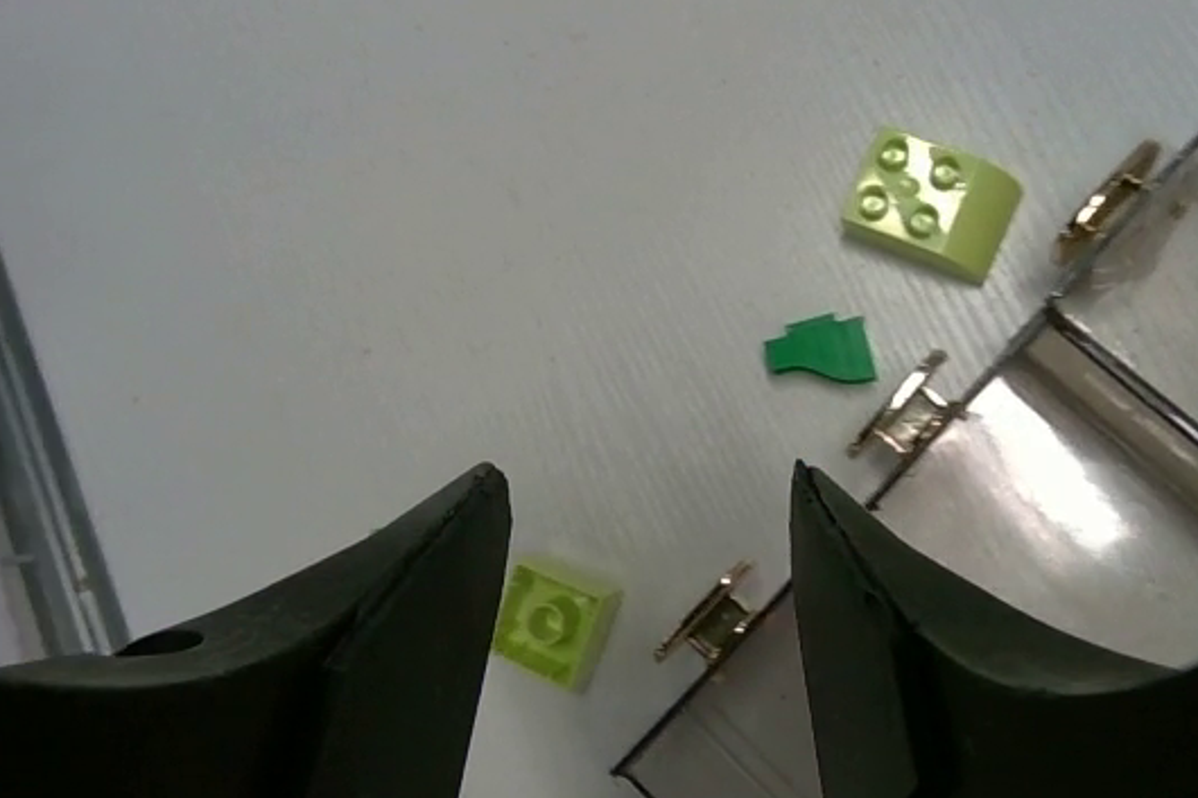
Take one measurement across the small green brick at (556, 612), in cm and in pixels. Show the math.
Physical size ≈ 3.4 cm
Endpoints: (532, 671), (573, 571)
Size in pixels = √((573 - 532)² + (671 - 571)²) = 108 px
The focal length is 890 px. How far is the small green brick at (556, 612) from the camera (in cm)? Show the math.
Distance from the camera = focal length × physical size / size in pixels = 890 × 3.4 / 108 = 28.0 cm
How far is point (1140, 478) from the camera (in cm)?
26.2
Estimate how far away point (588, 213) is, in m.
0.309
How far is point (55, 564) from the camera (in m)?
0.347
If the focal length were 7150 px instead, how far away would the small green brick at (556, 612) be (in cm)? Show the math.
Distance from the camera = focal length × physical size / size in pixels = 7150 × 3.4 / 108 = 225.1 cm
